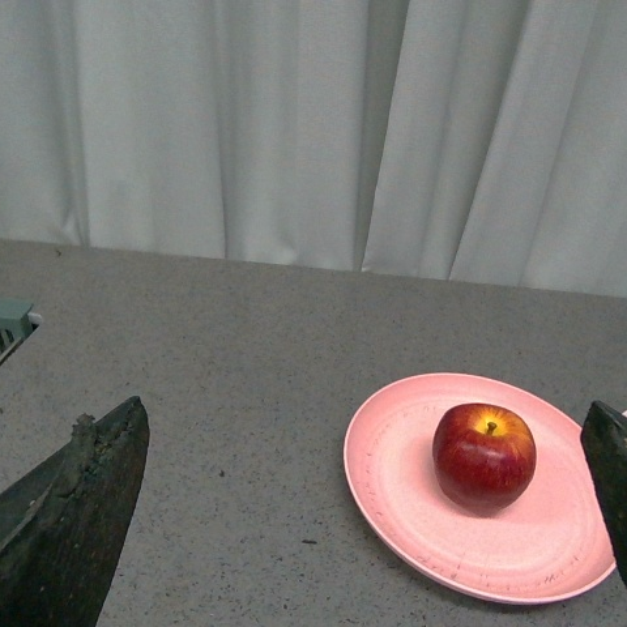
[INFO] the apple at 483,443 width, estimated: 7.5 centimeters.
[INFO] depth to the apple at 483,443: 38.7 centimeters.
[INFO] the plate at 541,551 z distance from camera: 39.4 centimeters.
